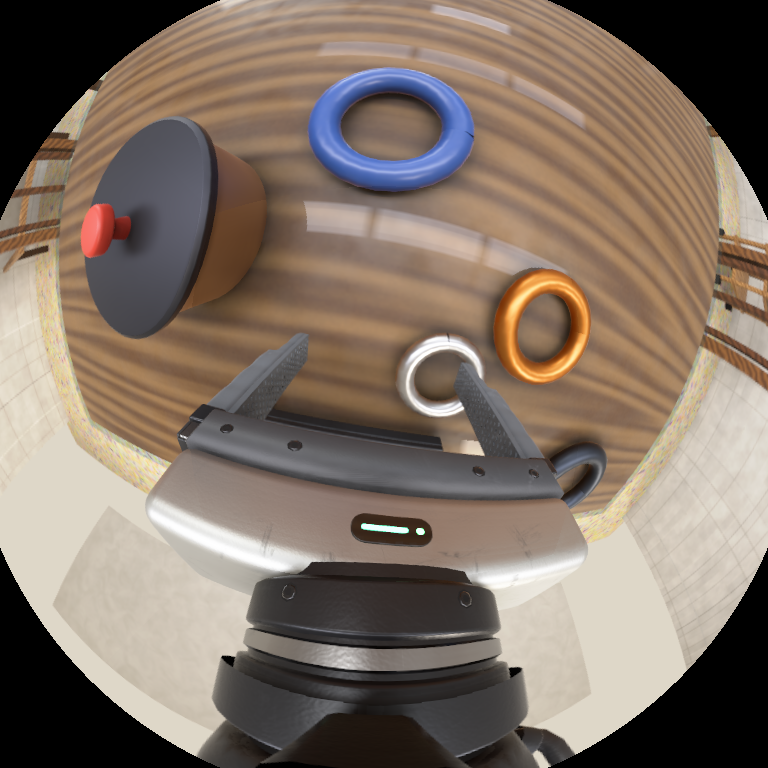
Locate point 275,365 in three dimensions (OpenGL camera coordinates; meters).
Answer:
(-0.063, 0.011, -0.138)

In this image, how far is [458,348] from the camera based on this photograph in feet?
0.702

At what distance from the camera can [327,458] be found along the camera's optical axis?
0.226 ft

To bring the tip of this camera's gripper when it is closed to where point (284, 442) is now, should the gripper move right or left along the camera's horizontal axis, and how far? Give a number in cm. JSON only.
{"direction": "left", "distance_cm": 3.0}

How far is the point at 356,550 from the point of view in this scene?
45 millimetres

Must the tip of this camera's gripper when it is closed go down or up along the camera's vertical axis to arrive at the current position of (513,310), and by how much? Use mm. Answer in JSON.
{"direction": "up", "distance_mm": 44}

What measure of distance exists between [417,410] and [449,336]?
7.8 centimetres

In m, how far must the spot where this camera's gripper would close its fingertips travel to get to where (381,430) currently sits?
0.089

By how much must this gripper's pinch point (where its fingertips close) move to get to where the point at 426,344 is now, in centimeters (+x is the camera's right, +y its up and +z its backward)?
(3.7, 1.5, -0.7)

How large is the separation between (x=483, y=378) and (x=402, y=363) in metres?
0.080

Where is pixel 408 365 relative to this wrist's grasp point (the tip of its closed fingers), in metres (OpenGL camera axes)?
(0.022, -0.003, -0.015)

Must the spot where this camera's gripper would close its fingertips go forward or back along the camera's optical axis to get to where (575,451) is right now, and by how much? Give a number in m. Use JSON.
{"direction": "forward", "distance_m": 0.064}

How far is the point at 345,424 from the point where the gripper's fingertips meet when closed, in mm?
91

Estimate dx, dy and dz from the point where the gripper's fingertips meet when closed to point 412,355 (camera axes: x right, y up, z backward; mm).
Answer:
(25, 6, -12)

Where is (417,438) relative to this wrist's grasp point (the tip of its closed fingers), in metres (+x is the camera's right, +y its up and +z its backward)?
(0.036, -0.077, -0.055)

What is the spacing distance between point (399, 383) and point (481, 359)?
8.0 cm

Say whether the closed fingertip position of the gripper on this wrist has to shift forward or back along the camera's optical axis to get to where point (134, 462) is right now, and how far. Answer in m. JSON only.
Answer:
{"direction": "forward", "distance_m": 1.366}

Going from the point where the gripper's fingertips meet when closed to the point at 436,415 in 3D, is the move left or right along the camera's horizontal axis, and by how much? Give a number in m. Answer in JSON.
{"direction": "right", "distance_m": 0.053}

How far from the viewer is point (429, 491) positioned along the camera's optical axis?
6.5 cm

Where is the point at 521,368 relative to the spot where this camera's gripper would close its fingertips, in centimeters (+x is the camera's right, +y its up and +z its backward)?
(13.1, -0.5, -0.7)
